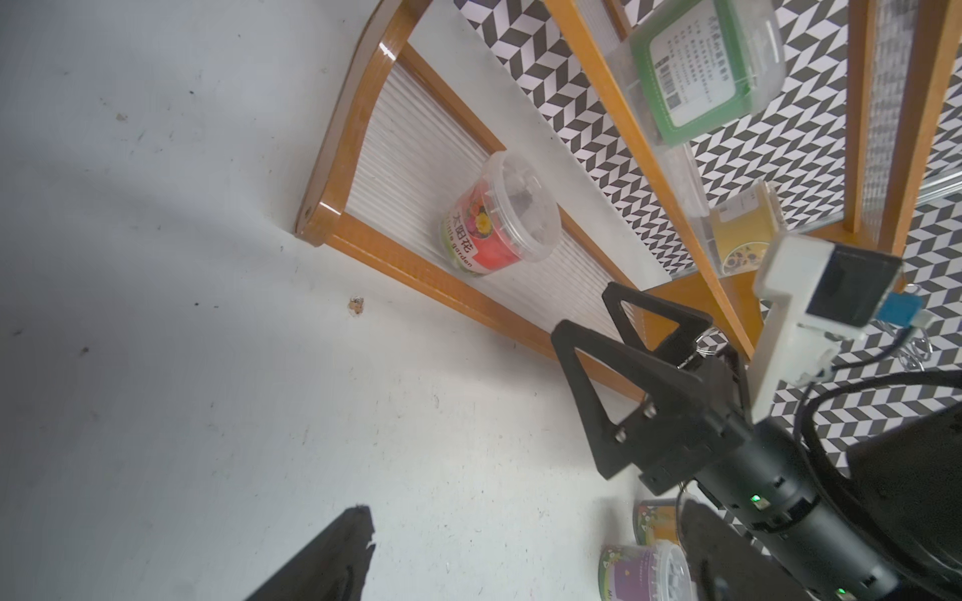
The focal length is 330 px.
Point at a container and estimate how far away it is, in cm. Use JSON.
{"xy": [502, 222], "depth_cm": 20.5}
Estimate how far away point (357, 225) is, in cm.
19.8
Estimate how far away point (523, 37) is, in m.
0.433
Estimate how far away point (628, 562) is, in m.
0.315
